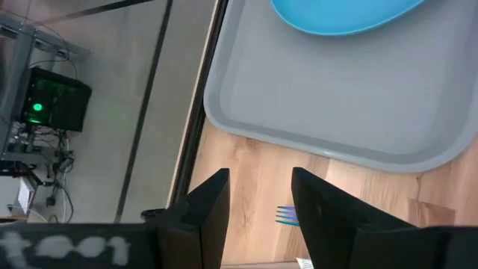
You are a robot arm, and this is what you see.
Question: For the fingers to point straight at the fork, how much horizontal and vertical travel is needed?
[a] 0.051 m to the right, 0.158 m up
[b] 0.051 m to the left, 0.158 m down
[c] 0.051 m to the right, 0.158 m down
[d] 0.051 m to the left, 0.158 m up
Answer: [c]

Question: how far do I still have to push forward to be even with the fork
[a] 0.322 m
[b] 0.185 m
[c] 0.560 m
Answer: [b]

